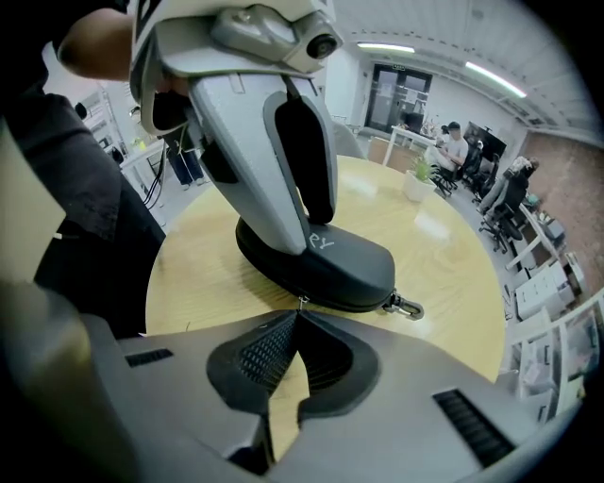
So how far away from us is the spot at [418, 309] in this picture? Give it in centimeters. Approx. 11.5 cm.
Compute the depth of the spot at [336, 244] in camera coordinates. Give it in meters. Approx. 0.110 m.
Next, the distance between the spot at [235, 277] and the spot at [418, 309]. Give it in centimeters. Approx. 20.3 cm.
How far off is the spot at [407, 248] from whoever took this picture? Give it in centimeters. Approx. 17.5 cm.
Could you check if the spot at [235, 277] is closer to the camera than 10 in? Yes.
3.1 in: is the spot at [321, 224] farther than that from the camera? Yes.
